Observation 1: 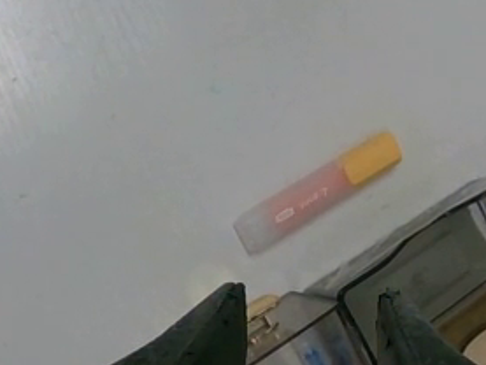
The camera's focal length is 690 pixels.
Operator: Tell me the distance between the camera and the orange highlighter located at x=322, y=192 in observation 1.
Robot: 41.4 cm.
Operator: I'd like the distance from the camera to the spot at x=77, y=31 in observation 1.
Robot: 38.6 cm.
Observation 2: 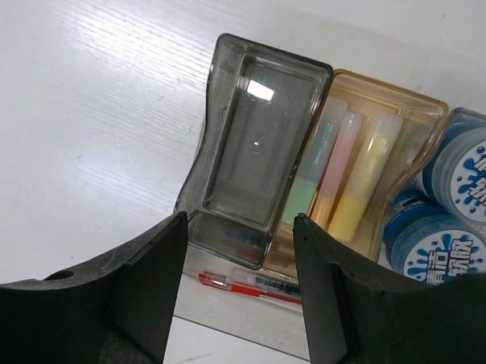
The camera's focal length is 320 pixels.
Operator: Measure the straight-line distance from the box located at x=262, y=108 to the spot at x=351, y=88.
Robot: 7.6 cm.
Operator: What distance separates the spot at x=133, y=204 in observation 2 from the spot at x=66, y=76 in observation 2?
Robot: 13.7 cm.
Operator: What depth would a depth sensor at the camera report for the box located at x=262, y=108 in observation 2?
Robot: 27.7 cm.
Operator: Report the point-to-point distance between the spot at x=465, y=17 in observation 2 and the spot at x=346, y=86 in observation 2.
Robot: 10.2 cm.
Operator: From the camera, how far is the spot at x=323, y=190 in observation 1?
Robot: 41.4 cm.
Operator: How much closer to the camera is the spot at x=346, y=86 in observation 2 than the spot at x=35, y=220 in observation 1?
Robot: 12.2 cm.
